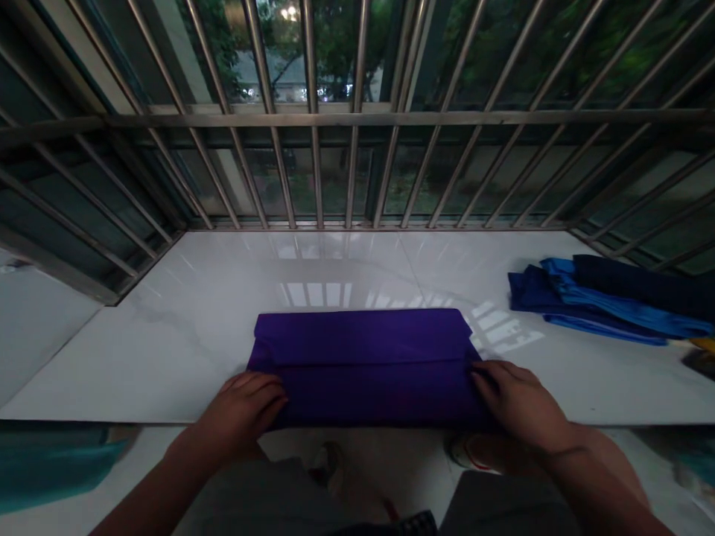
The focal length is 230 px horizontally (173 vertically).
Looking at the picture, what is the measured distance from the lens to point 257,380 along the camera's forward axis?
1.242 feet

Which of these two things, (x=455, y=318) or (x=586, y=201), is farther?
(x=586, y=201)

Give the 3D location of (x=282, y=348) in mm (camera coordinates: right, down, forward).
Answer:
(-157, 215, 465)

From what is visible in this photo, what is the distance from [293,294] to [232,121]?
1.107m

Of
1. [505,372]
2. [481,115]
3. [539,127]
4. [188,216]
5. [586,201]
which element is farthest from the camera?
[586,201]

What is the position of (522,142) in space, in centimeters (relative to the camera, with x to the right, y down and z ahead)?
(42.5, -43.8, 64.2)

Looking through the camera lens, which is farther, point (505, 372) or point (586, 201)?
point (586, 201)

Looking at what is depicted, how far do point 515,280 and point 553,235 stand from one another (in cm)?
42.8

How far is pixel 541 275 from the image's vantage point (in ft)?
2.224

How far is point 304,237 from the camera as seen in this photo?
87.7 cm

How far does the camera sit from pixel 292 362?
1.473 ft

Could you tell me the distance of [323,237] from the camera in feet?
2.894

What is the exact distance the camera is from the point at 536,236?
93.7cm

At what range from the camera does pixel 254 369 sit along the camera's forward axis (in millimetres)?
447

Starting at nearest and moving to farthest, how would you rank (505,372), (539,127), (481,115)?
1. (505,372)
2. (481,115)
3. (539,127)

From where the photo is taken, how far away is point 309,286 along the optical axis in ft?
4.153

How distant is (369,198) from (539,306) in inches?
24.88

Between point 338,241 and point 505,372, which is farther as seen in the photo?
point 338,241

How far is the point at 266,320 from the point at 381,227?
1.886 feet

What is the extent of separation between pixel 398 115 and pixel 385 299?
1.123 meters

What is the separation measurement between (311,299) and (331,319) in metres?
0.931

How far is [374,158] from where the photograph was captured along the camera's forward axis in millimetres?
701

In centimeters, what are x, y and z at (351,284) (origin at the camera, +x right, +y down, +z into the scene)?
(-4.3, 12.0, 129.0)
